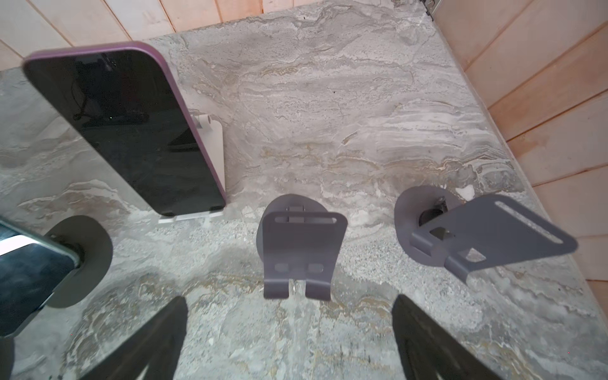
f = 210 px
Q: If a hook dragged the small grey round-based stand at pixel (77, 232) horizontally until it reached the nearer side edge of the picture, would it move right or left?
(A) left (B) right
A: A
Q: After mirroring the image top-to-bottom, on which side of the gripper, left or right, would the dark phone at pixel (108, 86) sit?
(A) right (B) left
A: B
